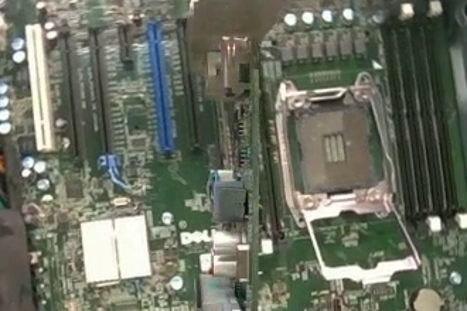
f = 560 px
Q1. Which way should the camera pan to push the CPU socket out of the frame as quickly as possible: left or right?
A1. left

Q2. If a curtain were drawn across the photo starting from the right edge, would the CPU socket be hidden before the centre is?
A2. yes

